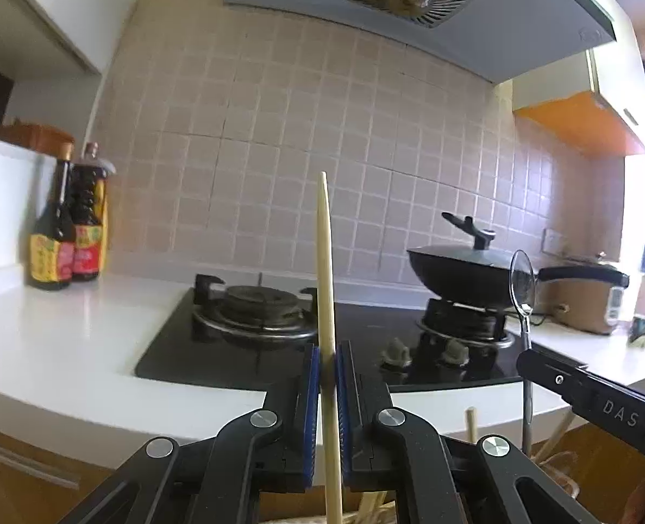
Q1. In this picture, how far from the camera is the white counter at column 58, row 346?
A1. around 0.294 m

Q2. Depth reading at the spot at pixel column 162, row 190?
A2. around 0.743 m

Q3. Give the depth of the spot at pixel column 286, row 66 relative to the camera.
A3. around 0.770 m

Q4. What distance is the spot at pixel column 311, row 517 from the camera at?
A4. around 0.264 m

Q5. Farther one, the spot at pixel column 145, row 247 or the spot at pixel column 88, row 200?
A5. the spot at pixel column 145, row 247

